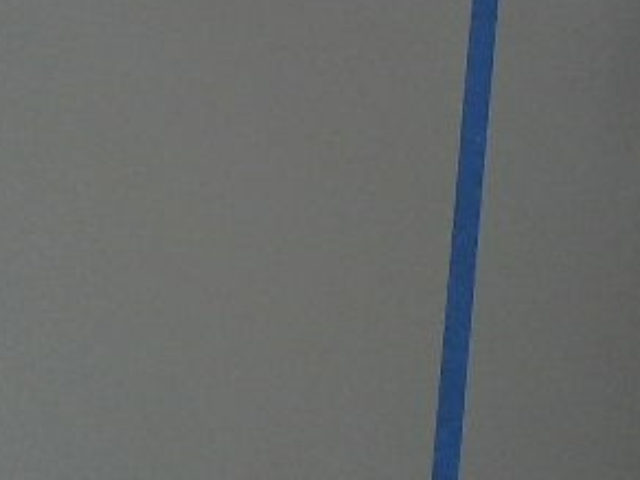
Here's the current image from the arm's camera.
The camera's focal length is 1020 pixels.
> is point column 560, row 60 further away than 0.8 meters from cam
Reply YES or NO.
NO
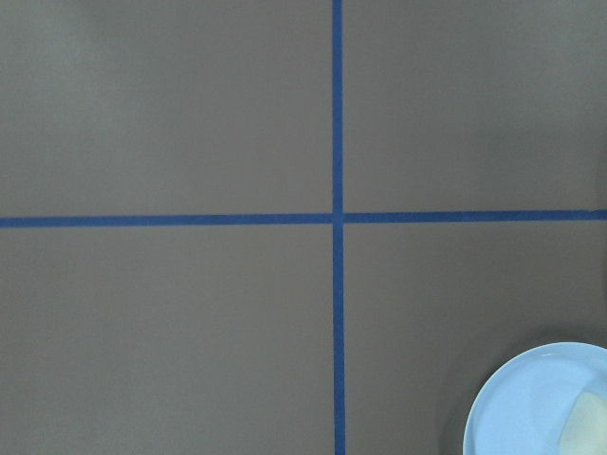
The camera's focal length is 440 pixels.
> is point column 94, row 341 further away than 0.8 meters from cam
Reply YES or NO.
NO
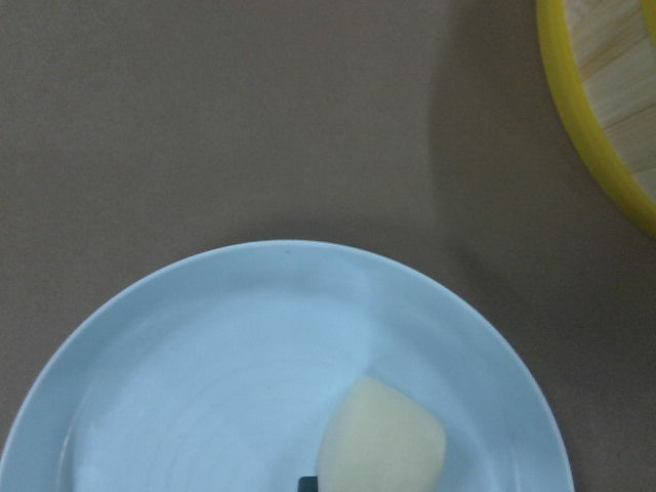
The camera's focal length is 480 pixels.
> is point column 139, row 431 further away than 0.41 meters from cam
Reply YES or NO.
NO
